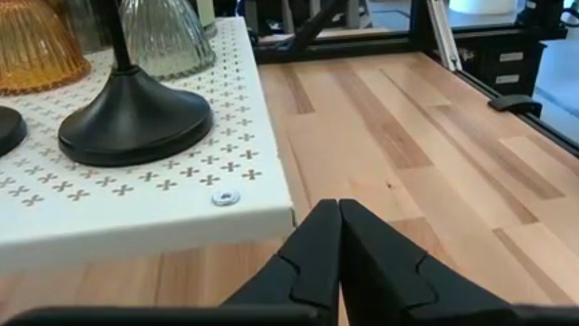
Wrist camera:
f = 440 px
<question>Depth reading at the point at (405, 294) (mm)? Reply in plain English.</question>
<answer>Close to 62 mm.</answer>
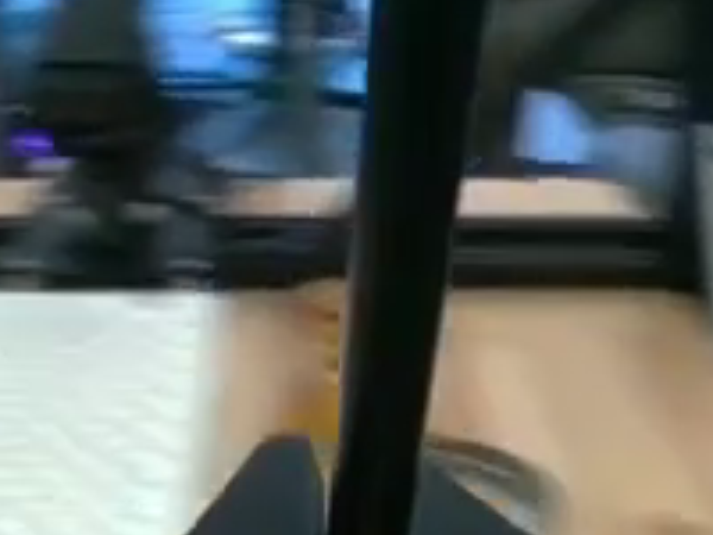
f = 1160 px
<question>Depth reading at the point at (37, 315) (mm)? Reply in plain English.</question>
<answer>Close to 781 mm.</answer>
